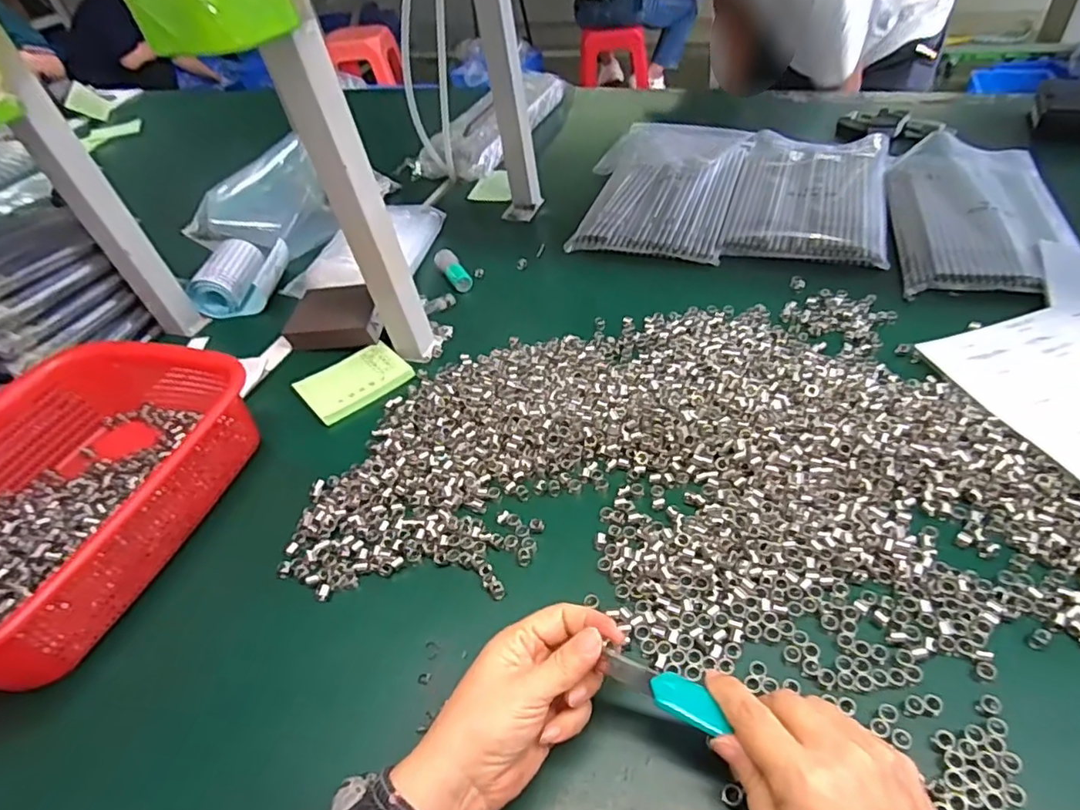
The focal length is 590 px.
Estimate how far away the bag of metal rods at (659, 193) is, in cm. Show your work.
Edges: (565, 250), (753, 135)
True span: about 29.3 cm
Apparent span = sqrt((753 - 565)^2 + (250 - 135)^2) = 220 px
Distance from the camera = focal length * true span / apparent span = 590 * 29.3 / 220 = 78.6 cm
